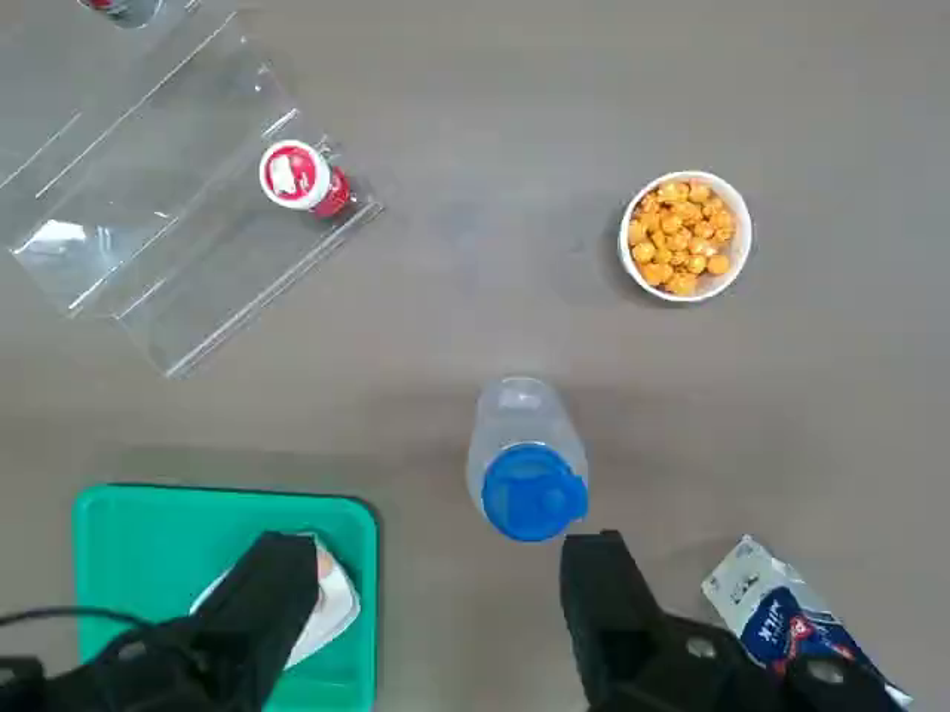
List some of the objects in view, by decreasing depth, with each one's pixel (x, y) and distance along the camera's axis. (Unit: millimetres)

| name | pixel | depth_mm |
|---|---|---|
| green tray | [147, 552] | 642 |
| clear plastic tray | [152, 215] | 592 |
| orange snack ball | [682, 284] | 532 |
| orange snack ball | [695, 264] | 527 |
| orange snack ball | [719, 264] | 527 |
| orange snack ball | [652, 273] | 527 |
| orange snack ball | [704, 230] | 523 |
| orange snack ball | [679, 241] | 523 |
| orange snack ball | [670, 224] | 521 |
| orange snack ball | [637, 233] | 521 |
| orange snack ball | [643, 251] | 521 |
| orange snack ball | [698, 193] | 519 |
| blue and white packet | [765, 601] | 515 |
| small red white container | [291, 172] | 472 |
| clear bottle with blue lid | [527, 467] | 368 |

